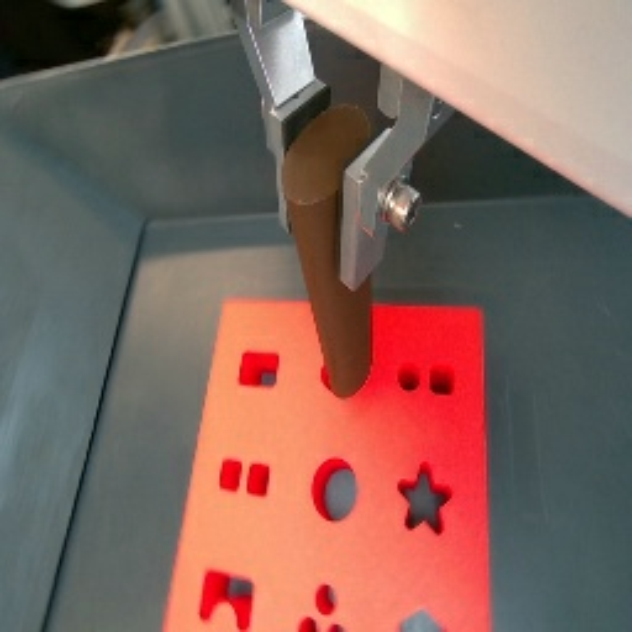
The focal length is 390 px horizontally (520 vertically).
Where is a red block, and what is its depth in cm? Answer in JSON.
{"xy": [272, 440], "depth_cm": 31.6}
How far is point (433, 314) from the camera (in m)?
0.318
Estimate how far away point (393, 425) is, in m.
0.297
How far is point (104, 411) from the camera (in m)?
0.418
